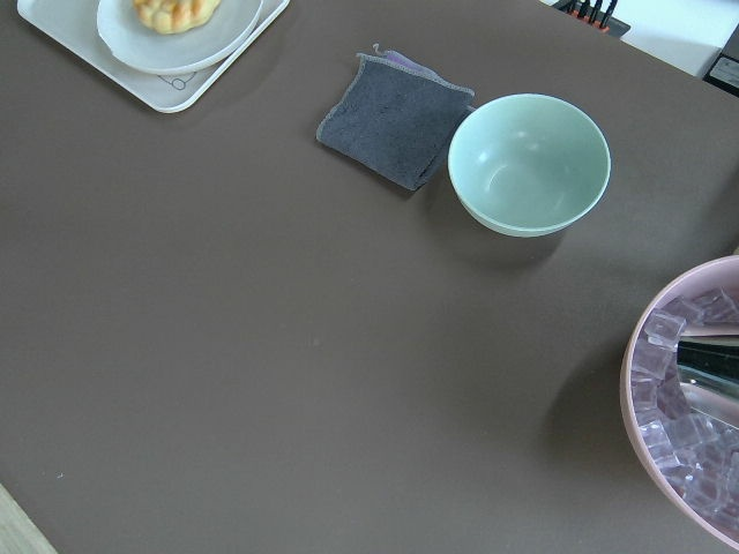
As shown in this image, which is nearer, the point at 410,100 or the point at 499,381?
the point at 499,381

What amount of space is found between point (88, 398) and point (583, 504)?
434 mm

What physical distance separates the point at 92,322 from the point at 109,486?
15.3 cm

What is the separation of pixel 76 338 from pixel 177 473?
6.58 inches

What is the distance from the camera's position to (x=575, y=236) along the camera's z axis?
0.485m

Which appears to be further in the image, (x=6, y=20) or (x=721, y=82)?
(x=6, y=20)

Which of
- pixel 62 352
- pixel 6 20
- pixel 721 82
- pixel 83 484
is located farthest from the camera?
pixel 6 20

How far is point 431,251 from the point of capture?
0.498 m

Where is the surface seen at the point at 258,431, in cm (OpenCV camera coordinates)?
(-9.7, 13.4, 46.0)

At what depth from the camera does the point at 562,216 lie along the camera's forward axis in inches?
18.31

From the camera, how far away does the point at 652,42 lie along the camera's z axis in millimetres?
651

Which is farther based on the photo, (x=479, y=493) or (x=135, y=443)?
(x=135, y=443)

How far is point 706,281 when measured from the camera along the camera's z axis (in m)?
0.382

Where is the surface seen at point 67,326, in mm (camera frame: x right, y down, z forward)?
(-292, 49, 514)

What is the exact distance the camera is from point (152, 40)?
0.617m

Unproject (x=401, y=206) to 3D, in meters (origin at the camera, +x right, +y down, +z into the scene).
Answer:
(0.029, -0.067, 0.517)

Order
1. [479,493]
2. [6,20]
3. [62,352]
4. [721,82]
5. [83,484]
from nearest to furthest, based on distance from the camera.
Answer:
[479,493] → [83,484] → [62,352] → [721,82] → [6,20]

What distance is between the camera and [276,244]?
51.8 centimetres

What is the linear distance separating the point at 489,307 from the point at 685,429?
0.568 feet

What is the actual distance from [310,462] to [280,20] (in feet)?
1.580

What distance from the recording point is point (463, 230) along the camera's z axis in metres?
0.501

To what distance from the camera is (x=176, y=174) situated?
1.830 ft

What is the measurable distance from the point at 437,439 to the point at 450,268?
0.496ft
